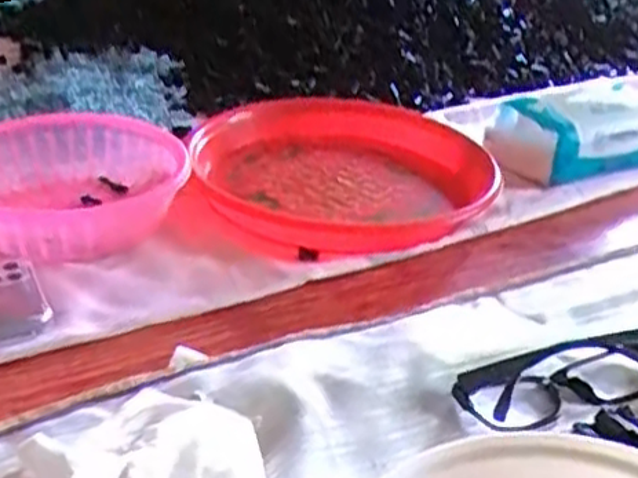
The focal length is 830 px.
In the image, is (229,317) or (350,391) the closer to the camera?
(350,391)

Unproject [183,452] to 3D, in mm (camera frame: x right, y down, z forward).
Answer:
(-55, 87, 339)

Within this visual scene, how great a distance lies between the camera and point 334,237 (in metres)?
0.695

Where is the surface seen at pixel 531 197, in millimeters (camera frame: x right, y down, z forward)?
(180, -35, 705)

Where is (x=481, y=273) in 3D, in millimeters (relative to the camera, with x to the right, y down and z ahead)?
(121, 26, 618)

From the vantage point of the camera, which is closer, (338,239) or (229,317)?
(229,317)

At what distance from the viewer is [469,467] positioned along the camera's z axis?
1.039 feet

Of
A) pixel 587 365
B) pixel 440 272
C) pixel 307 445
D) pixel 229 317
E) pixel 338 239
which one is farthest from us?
pixel 338 239

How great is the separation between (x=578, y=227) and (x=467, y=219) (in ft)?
0.353

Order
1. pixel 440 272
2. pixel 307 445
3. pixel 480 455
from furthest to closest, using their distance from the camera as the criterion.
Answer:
1. pixel 440 272
2. pixel 307 445
3. pixel 480 455

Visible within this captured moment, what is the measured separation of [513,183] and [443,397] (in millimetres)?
310

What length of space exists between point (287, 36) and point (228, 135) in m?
0.145

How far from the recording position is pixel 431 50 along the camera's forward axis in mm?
922

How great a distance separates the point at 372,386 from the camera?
454 mm

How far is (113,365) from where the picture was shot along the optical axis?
0.514 m

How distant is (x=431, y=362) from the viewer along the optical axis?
47.3cm

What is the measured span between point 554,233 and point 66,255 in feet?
1.261

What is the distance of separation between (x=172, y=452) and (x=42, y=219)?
0.319 metres

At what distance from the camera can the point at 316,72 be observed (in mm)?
904

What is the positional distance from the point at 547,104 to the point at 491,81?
232mm

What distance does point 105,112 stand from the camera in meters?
0.957

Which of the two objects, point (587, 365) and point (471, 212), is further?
point (471, 212)

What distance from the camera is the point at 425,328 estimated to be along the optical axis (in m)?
0.517
